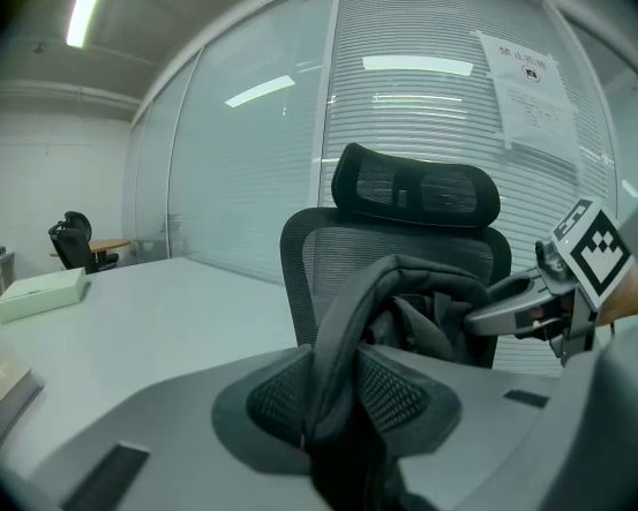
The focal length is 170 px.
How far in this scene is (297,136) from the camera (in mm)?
510

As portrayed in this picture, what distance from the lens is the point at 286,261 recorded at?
299mm

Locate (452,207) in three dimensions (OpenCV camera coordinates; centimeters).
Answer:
(27.6, -10.3, 29.7)

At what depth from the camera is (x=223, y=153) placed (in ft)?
2.167

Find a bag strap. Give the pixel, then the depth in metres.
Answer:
(347,321), 0.097 metres

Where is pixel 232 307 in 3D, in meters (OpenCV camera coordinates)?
(-0.227, 0.134, 0.422)

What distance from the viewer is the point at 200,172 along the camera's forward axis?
744 millimetres

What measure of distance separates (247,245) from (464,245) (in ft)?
2.244

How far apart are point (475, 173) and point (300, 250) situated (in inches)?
15.93

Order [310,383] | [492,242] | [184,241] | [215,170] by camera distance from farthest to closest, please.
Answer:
[184,241] → [215,170] → [492,242] → [310,383]

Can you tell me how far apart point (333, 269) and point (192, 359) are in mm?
295

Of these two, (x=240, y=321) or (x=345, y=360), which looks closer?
(x=345, y=360)

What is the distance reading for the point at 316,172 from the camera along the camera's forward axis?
0.494m

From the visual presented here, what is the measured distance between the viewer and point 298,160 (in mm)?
520

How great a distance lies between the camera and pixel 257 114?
22.12 inches

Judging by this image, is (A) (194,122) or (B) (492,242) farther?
(A) (194,122)

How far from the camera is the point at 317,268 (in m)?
0.320

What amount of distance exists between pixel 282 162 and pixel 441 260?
0.549m
